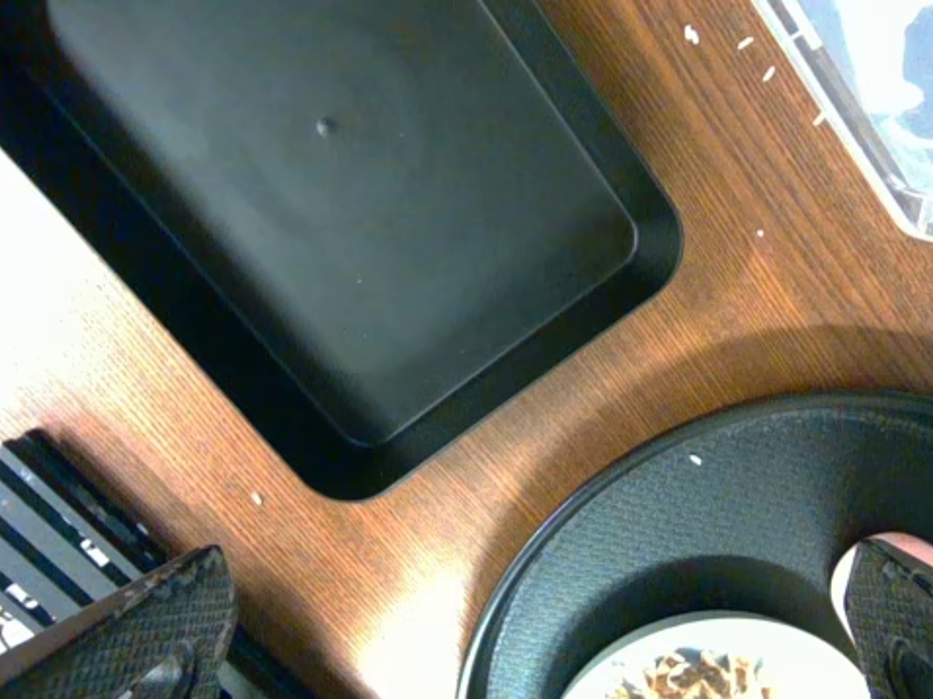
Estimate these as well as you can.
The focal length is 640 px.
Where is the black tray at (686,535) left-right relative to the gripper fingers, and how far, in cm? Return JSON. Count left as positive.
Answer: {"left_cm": -7.1}
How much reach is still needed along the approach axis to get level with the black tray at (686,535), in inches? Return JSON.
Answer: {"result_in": 7.0}
